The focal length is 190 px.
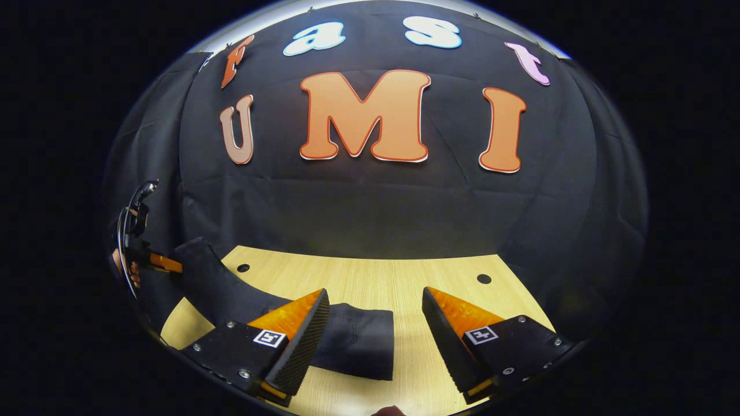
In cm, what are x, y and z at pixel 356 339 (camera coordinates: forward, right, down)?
(31.7, -3.1, 31.6)

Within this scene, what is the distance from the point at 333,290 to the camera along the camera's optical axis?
505 mm

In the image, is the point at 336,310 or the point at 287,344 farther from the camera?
the point at 336,310

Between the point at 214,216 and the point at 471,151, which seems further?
the point at 214,216

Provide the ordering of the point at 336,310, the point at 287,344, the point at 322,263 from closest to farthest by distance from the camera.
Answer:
1. the point at 287,344
2. the point at 336,310
3. the point at 322,263

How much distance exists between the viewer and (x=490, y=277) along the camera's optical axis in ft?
1.728

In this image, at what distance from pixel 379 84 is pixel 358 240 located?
56.5cm

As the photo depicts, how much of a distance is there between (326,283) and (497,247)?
0.669 metres

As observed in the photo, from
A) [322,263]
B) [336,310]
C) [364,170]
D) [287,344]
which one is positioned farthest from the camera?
[322,263]

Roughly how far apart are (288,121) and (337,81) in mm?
202

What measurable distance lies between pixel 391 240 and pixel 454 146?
400mm

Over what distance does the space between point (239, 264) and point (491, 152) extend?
1004mm

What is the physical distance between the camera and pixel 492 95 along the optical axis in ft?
1.141

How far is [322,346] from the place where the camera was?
28.9 cm

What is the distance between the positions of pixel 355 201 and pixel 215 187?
660mm

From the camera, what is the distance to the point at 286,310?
10.5 centimetres

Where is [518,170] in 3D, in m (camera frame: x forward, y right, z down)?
(0.455, 0.488, -0.159)

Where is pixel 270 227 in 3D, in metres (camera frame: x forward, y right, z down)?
(0.666, -0.405, 0.070)

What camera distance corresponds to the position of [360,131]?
0.458 metres

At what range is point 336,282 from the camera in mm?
541

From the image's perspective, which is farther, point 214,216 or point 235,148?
point 214,216

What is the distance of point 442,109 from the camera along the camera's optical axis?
40.1cm

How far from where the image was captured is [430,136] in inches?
17.56
